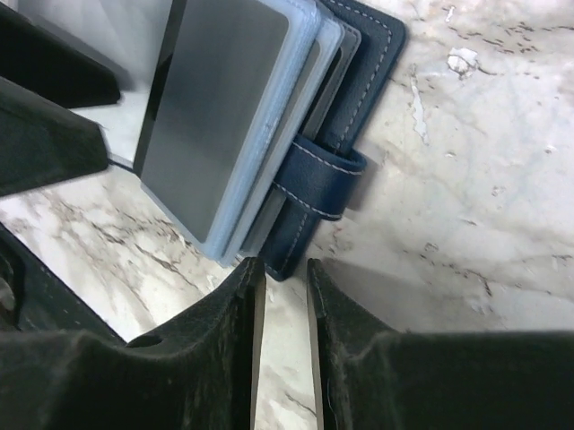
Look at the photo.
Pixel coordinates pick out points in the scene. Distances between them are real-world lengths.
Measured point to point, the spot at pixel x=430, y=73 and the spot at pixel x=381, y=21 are 0.8 inches apart.
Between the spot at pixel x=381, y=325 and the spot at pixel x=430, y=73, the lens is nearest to the spot at pixel x=381, y=325.
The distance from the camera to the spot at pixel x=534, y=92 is 3.9 inches.
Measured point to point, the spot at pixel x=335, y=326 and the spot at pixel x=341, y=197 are 2.0 inches apart.
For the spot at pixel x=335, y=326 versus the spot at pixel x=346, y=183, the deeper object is the spot at pixel x=346, y=183.
